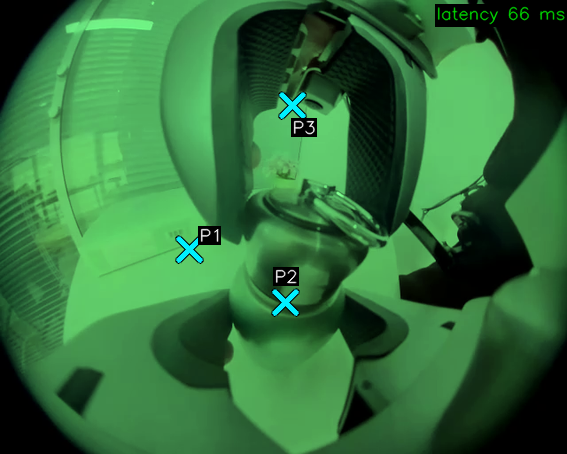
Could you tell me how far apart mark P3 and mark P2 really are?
My estimate is 0.865 m.

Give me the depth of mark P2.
0.054 m, roughly.

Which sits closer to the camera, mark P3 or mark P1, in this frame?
Mark P1 is in front.

